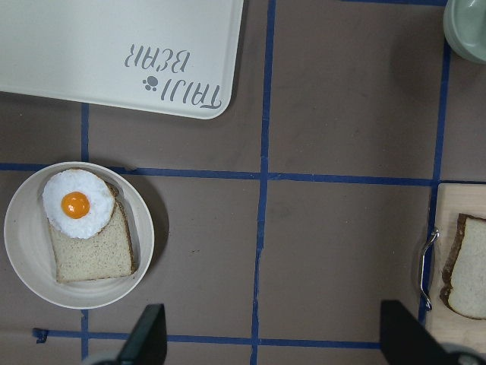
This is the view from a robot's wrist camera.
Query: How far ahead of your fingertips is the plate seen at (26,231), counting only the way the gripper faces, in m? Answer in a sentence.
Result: Only counting the approach direction, the plate seen at (26,231) is forward of the fingertip plane by 0.317 meters.
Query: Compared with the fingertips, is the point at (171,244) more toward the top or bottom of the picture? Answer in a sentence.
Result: The point at (171,244) is nearer the top of the picture than the fingertips.
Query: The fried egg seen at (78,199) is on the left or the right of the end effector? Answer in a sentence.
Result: To line up with the fried egg seen at (78,199), the gripper must shift left.
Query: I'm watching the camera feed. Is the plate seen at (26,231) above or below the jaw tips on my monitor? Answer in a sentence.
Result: In the photo, the plate seen at (26,231) is above the jaw tips.
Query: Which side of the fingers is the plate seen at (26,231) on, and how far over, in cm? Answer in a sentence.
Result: Lining my fingers up with the plate seen at (26,231) takes a sideways move of 31.2 centimeters to the left.
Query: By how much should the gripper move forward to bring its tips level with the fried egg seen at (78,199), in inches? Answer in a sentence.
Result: Moving straight along its axis, the tool tip reaches the level of the fried egg seen at (78,199) after 11.8 inches.
